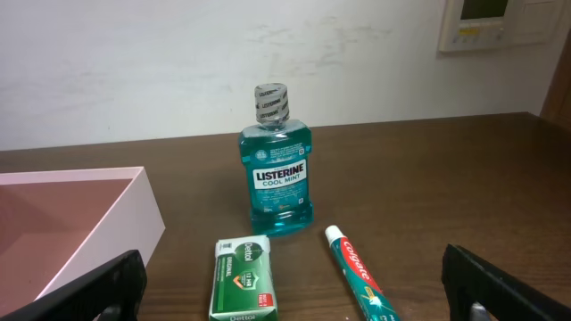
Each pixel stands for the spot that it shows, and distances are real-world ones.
(1) How far is point (510, 167) away from point (416, 263)? No need to be exact. Spell it out.
Solution: Twenty-eight centimetres
(2) need distance point (334, 113) to point (22, 189)
No need to be exact. Spell it out.
Solution: Fifty-three centimetres
(3) What's the as-the-crow-flies distance from point (418, 122) to point (508, 187)? No need to be exact. Spell it out.
Solution: Twenty-five centimetres
(4) I need to know: is point (334, 113) over 40 centimetres from the camera?
Solution: Yes
(5) How far does point (508, 187) lie from the point of view of this shot? No need to be exact. Spell it out.
Solution: Forty centimetres
(6) Could you figure out which of point (416, 263) and point (418, 122) is farther away?
Solution: Point (418, 122)
(7) How far away from the viewer does point (193, 231) sit? No need to be exact. Spell it out.
Solution: Thirty-six centimetres
